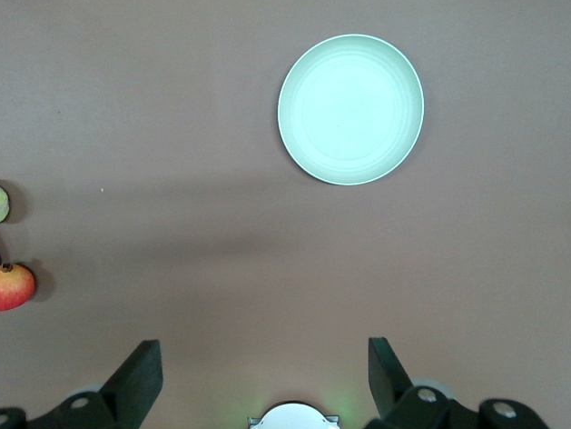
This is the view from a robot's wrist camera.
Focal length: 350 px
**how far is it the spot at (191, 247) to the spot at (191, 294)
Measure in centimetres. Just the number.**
9.3

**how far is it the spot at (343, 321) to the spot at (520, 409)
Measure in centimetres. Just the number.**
58.2

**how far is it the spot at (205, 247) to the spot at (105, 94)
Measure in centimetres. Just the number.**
30.0

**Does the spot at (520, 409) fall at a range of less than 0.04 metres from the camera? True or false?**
false

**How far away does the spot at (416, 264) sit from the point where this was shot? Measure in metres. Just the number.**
0.621

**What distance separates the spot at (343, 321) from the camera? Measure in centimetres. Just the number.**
65.3

